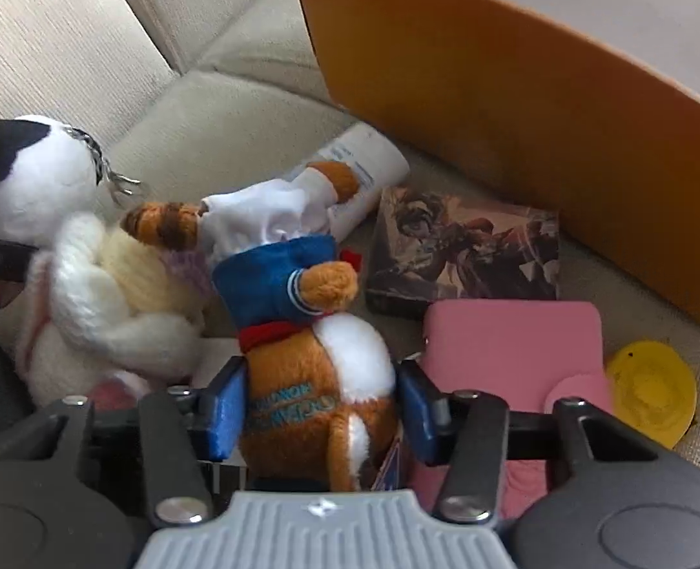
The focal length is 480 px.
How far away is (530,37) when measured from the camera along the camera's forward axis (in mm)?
140

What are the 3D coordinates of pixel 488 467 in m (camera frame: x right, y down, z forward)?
(0.022, 0.029, 0.070)

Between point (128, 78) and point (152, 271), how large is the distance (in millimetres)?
266

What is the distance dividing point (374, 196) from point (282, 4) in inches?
9.32

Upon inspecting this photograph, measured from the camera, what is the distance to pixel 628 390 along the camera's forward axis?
7.37 inches

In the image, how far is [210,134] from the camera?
30.5cm

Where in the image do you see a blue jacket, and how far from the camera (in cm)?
(260, 285), 13.4 cm

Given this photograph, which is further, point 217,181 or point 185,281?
point 217,181

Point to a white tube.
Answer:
[366, 172]

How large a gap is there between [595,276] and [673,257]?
0.048 metres

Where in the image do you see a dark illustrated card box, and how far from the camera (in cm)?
[463,250], 21.8 cm

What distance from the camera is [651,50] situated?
0.263 meters

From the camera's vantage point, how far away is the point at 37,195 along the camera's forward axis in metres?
0.175

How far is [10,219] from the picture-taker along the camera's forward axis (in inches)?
6.73

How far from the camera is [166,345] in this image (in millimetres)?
174

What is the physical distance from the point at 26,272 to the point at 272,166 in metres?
0.157

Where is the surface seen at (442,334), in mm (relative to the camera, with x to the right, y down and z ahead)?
(35, 19, 182)

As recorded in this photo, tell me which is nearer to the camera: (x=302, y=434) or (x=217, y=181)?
(x=302, y=434)

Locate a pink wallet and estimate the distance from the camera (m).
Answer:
(521, 356), 0.173 m

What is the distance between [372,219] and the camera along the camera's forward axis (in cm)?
24.2

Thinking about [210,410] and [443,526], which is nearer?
[443,526]

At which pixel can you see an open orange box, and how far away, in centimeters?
(560, 79), 14.8 centimeters
